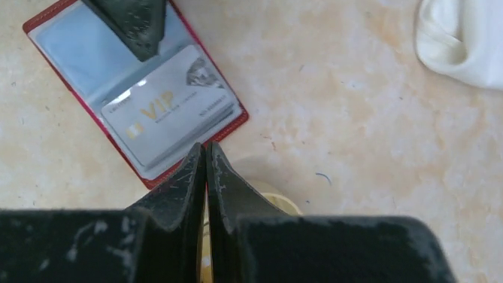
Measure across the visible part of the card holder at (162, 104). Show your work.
Physical span ≈ 10.0 cm
Opposite edges: (86, 109), (191, 30)
Apparent span = √((191 − 86)² + (109 − 30)²) = 131 px
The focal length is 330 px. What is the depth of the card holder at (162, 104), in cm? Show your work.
Depth = focal length × physical span ÷ apparent span = 330 × 10.0 ÷ 131 = 25.2 cm
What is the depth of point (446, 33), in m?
0.300
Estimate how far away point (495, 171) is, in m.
0.349
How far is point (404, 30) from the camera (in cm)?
30.7
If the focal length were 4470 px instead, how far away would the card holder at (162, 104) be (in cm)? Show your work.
Depth = focal length × physical span ÷ apparent span = 4470 × 10.0 ÷ 131 = 341.2 cm
